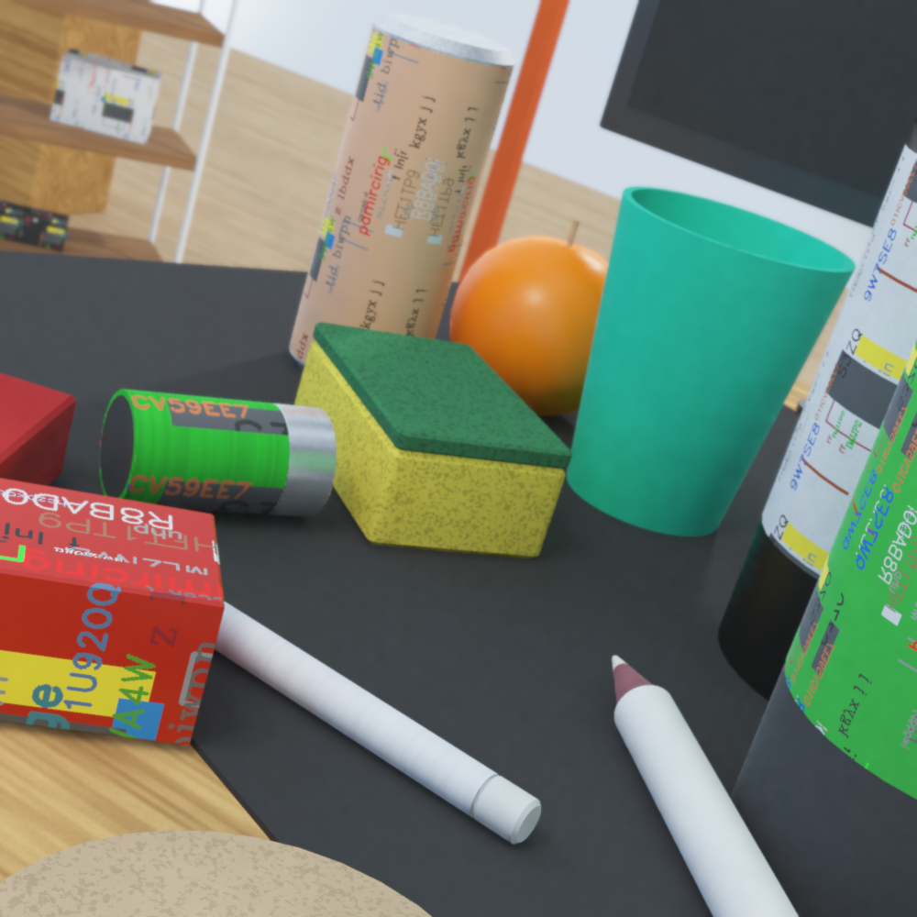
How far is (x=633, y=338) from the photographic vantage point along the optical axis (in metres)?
0.527

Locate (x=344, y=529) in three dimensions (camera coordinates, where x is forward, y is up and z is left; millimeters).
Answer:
(477, -22, 35)

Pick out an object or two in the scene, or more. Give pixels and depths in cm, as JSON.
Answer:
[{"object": "battery", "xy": [216, 454], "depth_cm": 44.2}, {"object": "can", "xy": [404, 179], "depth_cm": 55.8}]

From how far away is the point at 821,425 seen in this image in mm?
439

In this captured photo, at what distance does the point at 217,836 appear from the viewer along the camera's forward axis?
12.42 inches

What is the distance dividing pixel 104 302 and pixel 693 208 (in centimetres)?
22.6

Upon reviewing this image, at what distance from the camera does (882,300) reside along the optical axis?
42.1 centimetres

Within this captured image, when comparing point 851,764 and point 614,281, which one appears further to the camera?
point 614,281

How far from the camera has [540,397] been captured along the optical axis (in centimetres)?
60.1

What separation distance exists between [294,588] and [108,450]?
69 mm

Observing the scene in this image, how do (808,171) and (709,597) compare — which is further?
(808,171)

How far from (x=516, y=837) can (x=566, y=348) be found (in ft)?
0.899

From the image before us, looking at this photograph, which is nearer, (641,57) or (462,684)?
(462,684)

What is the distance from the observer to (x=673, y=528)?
54.8 centimetres

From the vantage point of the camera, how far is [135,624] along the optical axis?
333mm

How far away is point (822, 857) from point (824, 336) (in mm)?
4046

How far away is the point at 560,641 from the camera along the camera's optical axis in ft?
1.472

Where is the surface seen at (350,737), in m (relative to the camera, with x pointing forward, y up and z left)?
(0.368, -0.065, 0.025)
